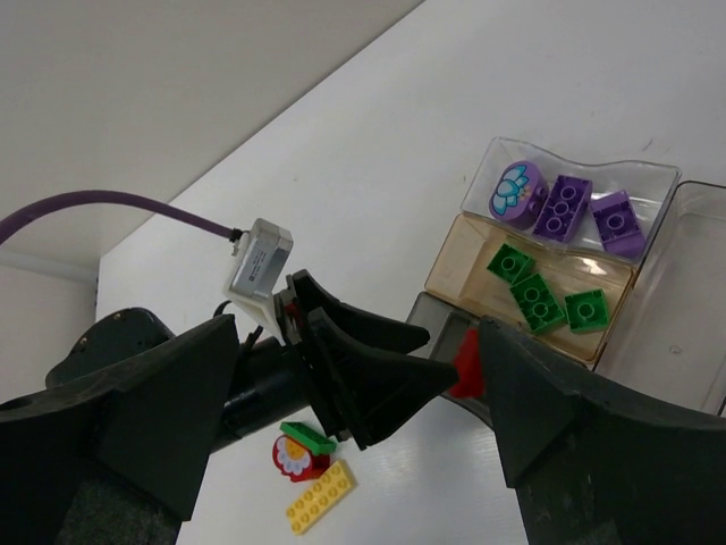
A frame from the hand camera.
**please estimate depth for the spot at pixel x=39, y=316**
89.5cm.

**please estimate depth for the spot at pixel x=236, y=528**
55.3cm.

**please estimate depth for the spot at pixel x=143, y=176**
79.8cm.

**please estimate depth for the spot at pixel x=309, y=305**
34.3cm.

